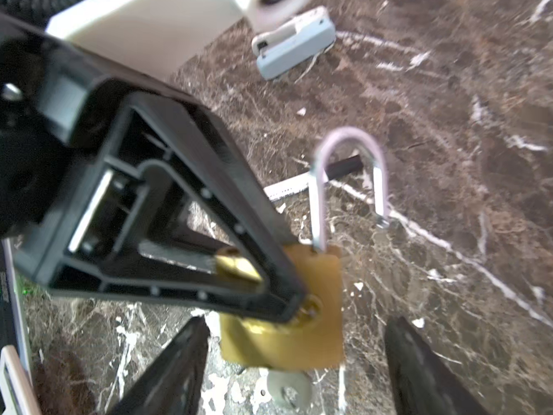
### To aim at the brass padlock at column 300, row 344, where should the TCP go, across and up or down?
right: 0.00 metres / down: 0.01 metres

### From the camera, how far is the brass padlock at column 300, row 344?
approximately 0.10 metres

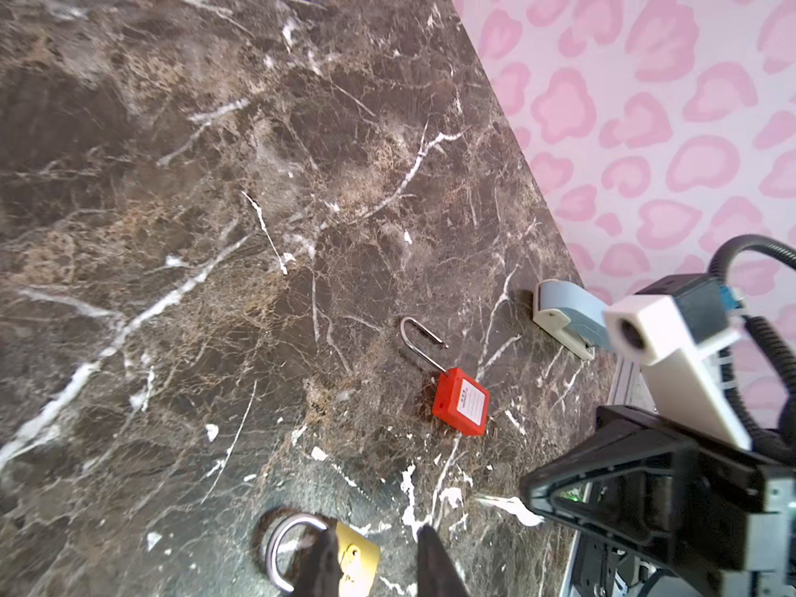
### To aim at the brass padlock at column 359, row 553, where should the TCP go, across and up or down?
left: 0.01 metres / down: 0.13 metres

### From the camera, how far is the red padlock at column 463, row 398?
approximately 0.31 metres

